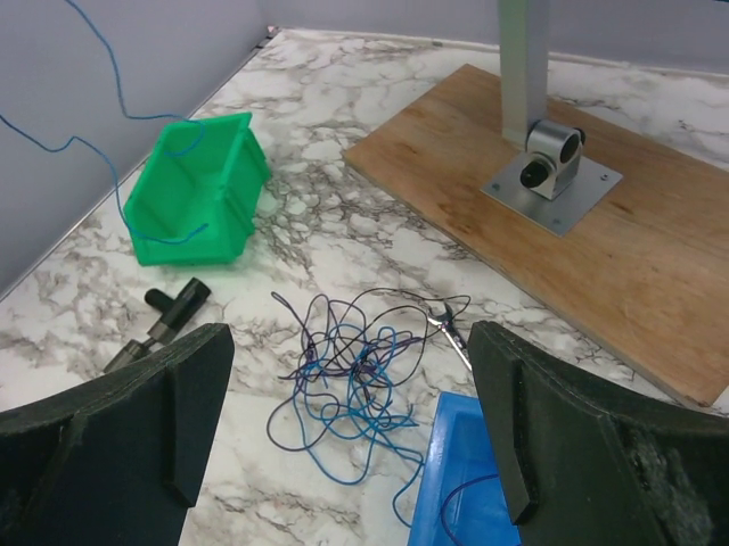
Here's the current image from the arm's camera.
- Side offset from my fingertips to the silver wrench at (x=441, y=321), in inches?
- right 3.0 inches
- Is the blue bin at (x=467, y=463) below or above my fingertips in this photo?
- below
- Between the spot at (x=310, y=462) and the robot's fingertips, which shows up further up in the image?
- the robot's fingertips
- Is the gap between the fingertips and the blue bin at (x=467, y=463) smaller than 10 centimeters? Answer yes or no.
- no
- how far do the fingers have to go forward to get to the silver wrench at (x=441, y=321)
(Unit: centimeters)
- 15.2 centimeters
